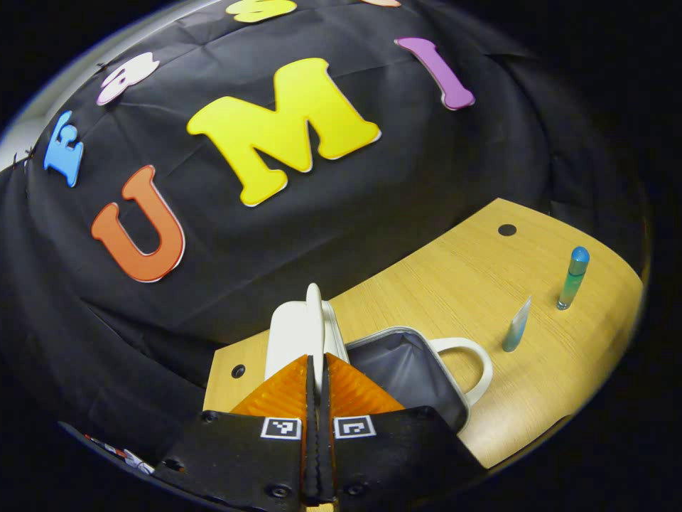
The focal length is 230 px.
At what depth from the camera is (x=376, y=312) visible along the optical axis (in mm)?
480

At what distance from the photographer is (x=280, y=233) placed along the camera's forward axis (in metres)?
0.45

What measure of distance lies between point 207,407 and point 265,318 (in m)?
0.33

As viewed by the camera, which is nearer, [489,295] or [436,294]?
[489,295]

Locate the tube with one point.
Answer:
(516,324)

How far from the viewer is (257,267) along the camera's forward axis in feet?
1.55

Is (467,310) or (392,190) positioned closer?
(467,310)

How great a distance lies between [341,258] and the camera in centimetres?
49.9

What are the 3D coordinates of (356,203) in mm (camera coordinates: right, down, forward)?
(34, -123, 449)

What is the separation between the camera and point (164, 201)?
14.41 inches

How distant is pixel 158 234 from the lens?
1.286 feet

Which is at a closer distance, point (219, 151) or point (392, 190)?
point (219, 151)

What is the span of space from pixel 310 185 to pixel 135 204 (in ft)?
1.39

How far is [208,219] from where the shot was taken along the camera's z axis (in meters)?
0.41

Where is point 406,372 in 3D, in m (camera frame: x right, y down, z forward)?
(0.115, 0.223, 0.324)

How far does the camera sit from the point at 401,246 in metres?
0.52

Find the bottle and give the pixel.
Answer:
[573,276]

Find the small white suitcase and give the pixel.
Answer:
(413, 370)

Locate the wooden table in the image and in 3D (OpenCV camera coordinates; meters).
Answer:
(469, 276), at (0.280, 0.050, 0.429)

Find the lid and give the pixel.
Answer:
(292, 334)

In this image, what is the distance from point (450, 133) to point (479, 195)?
0.20 m

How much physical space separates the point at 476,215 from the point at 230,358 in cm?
84.7
